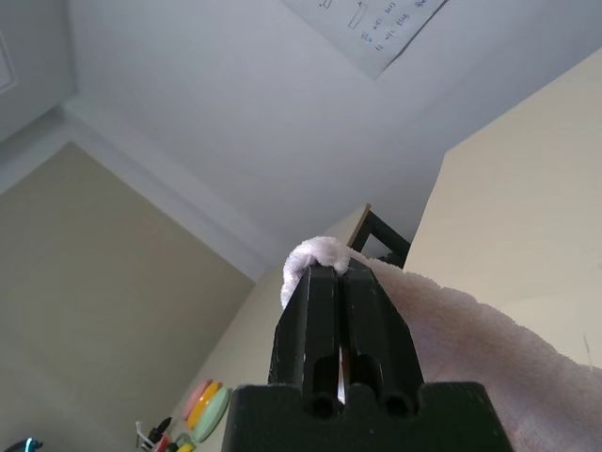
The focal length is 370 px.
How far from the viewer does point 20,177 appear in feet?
6.255

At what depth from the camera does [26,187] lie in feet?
6.250

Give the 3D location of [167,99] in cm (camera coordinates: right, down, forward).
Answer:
(-60.6, -60.2, 176.3)

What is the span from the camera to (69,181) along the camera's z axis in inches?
78.81

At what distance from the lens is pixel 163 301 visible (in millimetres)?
1963

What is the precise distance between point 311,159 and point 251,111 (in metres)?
0.335

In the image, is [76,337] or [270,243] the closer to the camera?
[76,337]

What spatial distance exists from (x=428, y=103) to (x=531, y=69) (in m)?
0.305

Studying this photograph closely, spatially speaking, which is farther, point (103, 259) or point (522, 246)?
point (103, 259)

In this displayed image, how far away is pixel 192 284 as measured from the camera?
81.13 inches

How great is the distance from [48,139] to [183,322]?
4.164ft

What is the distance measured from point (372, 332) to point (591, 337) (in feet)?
1.344

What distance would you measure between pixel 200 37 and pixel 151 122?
2.198 feet

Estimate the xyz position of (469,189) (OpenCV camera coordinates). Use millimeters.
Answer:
(373, -75, 781)

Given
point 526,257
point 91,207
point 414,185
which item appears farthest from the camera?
point 91,207

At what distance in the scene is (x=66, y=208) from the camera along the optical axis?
1.943m

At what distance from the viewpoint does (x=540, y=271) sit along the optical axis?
0.478 metres

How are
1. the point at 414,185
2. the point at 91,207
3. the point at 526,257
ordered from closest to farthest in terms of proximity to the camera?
the point at 526,257, the point at 414,185, the point at 91,207

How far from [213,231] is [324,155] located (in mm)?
921

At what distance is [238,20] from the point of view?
1.307 m

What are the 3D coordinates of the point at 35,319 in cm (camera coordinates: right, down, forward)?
(-120.8, 44.2, 170.5)

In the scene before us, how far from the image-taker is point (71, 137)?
82.58 inches

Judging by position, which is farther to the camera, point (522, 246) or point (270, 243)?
point (270, 243)
